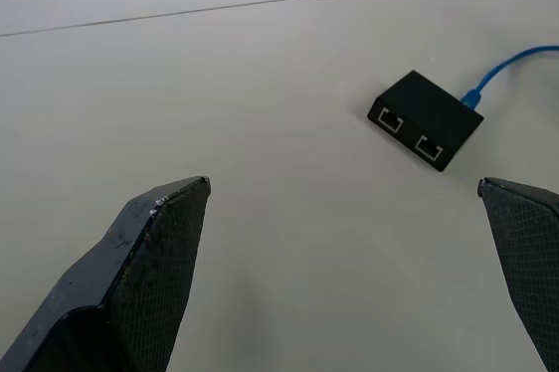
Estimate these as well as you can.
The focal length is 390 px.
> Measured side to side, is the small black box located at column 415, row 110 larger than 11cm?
No
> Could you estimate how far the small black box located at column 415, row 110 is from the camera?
About 0.226m
